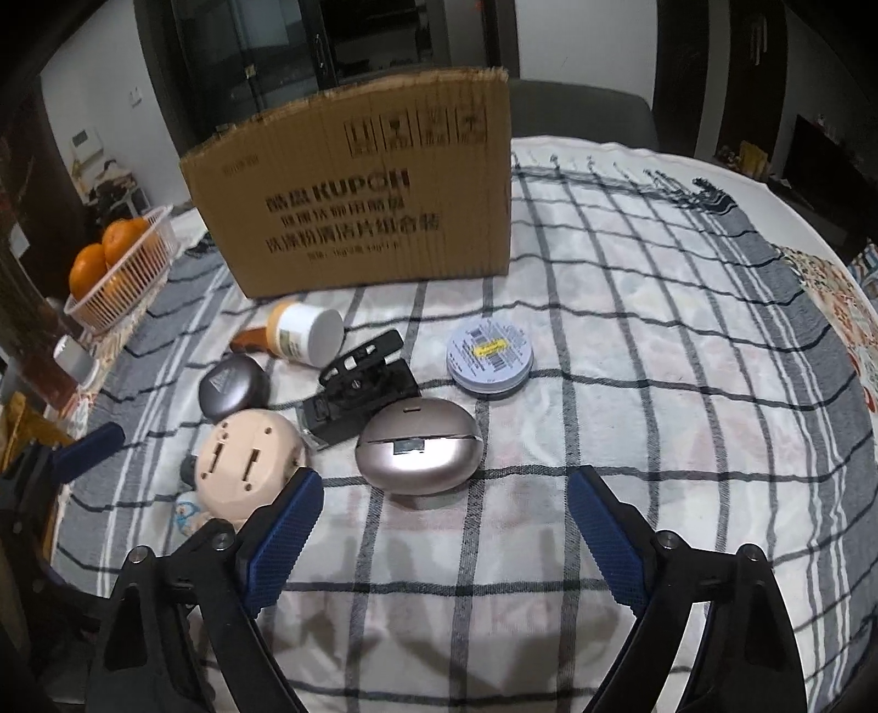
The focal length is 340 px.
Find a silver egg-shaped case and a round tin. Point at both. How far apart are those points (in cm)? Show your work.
Silver egg-shaped case: pixel (420, 453), depth ≈ 15.2 cm
Round tin: pixel (489, 356), depth ≈ 18.6 cm
Gap across the image ≈ 5.9 cm
Depth gap = 18.6 - 15.2 = 3.4 cm
Total distance = √(gap across the image² + depth gap²) = √(5.9² + 3.4²) = 6.8 cm
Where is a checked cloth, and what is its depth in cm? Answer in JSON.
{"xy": [659, 383], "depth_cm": 18.3}
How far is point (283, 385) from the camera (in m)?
0.21
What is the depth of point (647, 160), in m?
0.41
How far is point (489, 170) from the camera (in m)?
0.17
